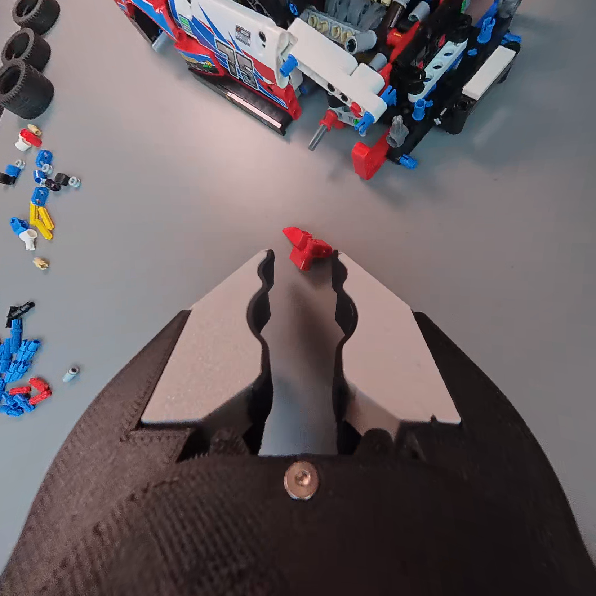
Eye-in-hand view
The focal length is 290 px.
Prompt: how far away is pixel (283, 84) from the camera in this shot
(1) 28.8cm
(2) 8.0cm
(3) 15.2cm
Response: 3

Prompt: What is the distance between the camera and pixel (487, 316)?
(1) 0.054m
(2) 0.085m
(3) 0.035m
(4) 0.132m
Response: 4

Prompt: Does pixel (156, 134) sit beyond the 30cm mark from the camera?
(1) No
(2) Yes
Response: 1

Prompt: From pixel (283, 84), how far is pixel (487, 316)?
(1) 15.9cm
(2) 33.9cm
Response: 1

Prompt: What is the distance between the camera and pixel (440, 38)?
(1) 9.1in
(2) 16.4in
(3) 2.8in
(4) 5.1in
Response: 4

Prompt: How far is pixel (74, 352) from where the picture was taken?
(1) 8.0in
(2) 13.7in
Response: 1

